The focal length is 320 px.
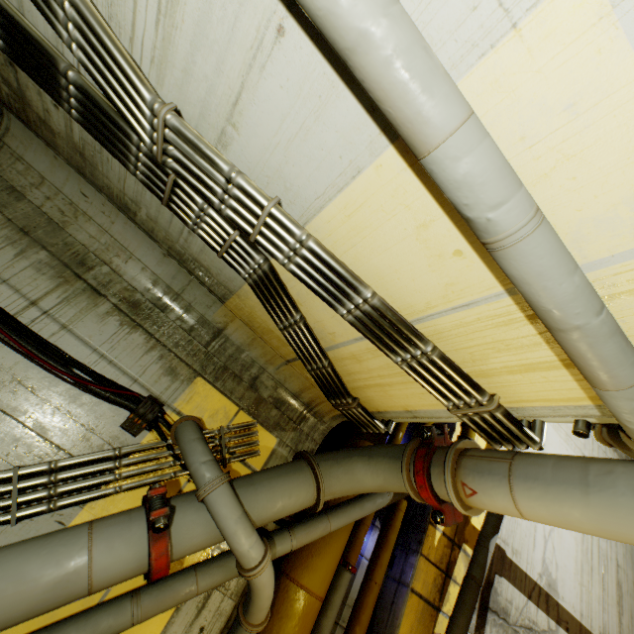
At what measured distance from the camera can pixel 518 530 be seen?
20.5 feet

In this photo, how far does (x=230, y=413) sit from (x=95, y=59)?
335 cm

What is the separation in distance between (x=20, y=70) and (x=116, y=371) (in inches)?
106

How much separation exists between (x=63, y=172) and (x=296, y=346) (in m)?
3.03

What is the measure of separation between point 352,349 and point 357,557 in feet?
10.5

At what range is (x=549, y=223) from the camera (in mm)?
1351

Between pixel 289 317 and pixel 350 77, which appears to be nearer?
pixel 350 77

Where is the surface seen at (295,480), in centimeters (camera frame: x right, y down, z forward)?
(-22, 172, 333)

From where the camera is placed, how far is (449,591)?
16.2ft

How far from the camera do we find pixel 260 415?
13.2 feet

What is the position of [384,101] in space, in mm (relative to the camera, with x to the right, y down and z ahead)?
(257, -816, 1201)

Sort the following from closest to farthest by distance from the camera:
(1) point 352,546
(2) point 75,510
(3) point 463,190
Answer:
(3) point 463,190, (2) point 75,510, (1) point 352,546

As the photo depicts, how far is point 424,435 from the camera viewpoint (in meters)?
3.22

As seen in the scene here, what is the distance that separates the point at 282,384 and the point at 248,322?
1.02 meters

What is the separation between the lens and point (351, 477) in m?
3.53

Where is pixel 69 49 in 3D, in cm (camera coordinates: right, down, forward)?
(-151, -164, 194)

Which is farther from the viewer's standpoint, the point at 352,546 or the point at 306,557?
the point at 352,546

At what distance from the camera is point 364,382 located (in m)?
3.39

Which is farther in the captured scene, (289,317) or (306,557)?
(306,557)

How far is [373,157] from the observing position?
1.65 metres

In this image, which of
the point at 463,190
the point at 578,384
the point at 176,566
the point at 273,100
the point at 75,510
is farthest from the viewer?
the point at 176,566

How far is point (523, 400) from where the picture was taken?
7.80ft

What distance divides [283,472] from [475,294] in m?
2.64
